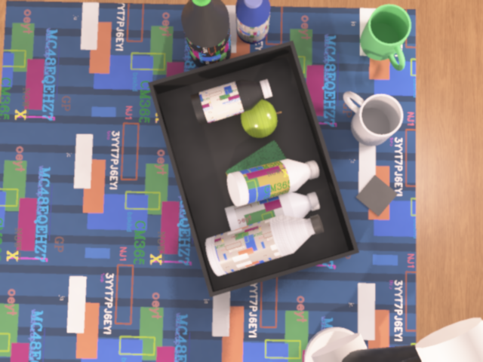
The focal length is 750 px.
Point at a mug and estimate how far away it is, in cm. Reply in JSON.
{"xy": [387, 31], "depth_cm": 136.7}
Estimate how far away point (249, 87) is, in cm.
125.5
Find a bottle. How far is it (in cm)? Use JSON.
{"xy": [229, 99], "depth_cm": 125.1}
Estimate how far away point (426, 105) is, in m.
2.154
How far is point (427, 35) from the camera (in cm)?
217.7
